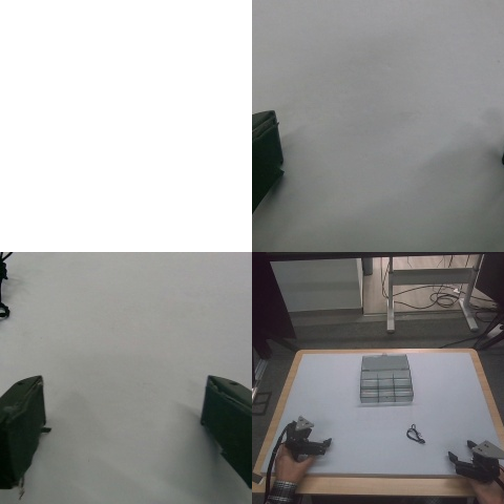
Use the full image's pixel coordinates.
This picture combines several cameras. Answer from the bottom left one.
* **pixel (155, 459) range from camera:** 99 millimeters
* **pixel (140, 322) z distance from camera:** 153 millimeters
* **viewer distance to pixel (239, 493):** 95 millimeters
* **more distant of pixel (224, 420) / pixel (113, 411):** Pixel (113, 411)
* **pixel (228, 448) camera distance:** 80 millimeters
* **Distance (pixel (113, 411), pixel (224, 420)):** 49 millimeters
* **depth reading for pixel (88, 388):** 117 millimeters
